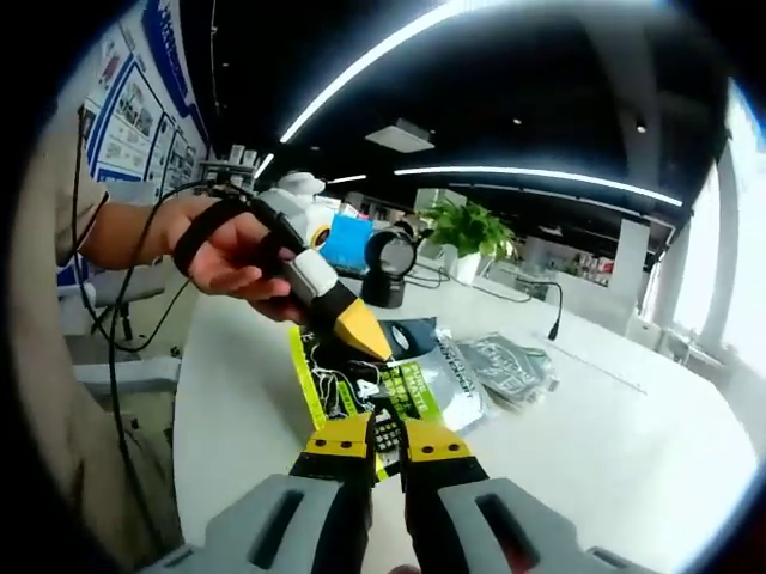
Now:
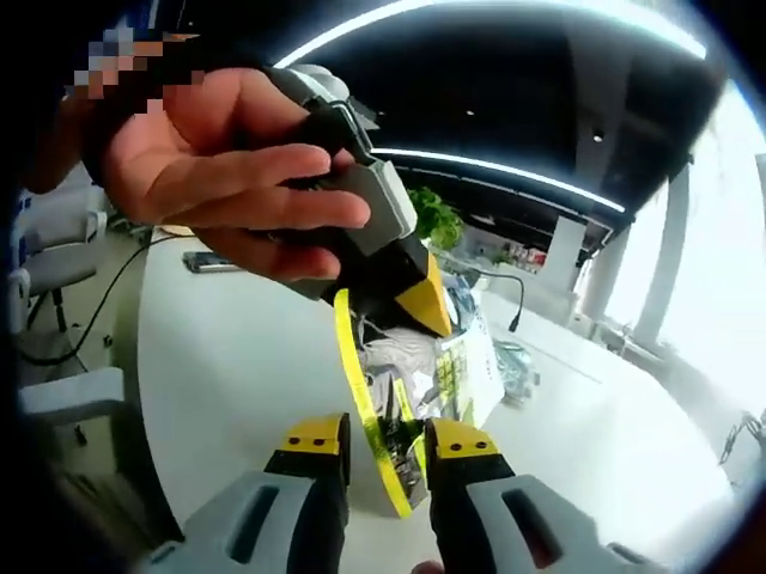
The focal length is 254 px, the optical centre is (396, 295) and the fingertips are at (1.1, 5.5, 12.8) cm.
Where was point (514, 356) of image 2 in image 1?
[533, 362]
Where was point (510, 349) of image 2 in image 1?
[532, 355]
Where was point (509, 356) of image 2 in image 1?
[528, 362]
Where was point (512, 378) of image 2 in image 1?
[520, 383]
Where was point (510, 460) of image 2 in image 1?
[483, 463]
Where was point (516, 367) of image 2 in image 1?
[532, 372]
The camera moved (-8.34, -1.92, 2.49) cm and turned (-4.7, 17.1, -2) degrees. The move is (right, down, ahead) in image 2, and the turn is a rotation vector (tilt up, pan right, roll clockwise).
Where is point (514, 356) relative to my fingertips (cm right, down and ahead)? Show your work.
Match in image 1: (533, 362)
Lens distortion: noticeable, but triangulation still works here
Without the rotation = (533, 362) rotated by (4.7, -17.1, 2) degrees = (443, 337)
Shift in x = 443 − 514 = -71 px
Pixels from centre = 443 − 396 = 47 px
Depth = (focal length × move right − pixels from centre × move ahead) / shift = (254 × (-8.34) − 47 × 2.49) / (-71) = (-2118.36 − 117.03) / (-71) = -2235.39 / (-71) = 31.5 cm
Right of the camera ≈ 16.0 cm
Down from the camera ≈ 8.5 cm
Offset = (right, down, depth) − fingertips = (16.0, 8.5, 31.5) − (1.1, 5.5, 12.8) = (14.9, 3.0, 18.7) cm
If I closed now, would that point be between the fingertips? no
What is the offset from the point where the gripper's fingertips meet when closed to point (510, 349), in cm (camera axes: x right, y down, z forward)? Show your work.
Match in image 1: (532, 355)
Lens distortion: noticeable, but triangulation still works here
Without the rotation = (532, 355) rotated by (4.7, -17.1, 2) degrees = (443, 331)
Shift in x = 443 − 510 = -67 px
Pixels from centre = 443 − 396 = 47 px
Depth = (focal length × move right − pixels from centre × move ahead) / shift = (254 × (-8.34) − 47 × 2.49) / (-67) = (-2118.36 − 117.03) / (-67) = -2235.39 / (-67) = 33.4 cm
Right of the camera ≈ 16.3 cm
Down from the camera ≈ 7.8 cm
Offset = (right, down, depth) − fingertips = (16.3, 7.8, 33.4) − (1.1, 5.5, 12.8) = (15.2, 2.3, 20.6) cm
If I closed now, would that point be between the fingertips? no
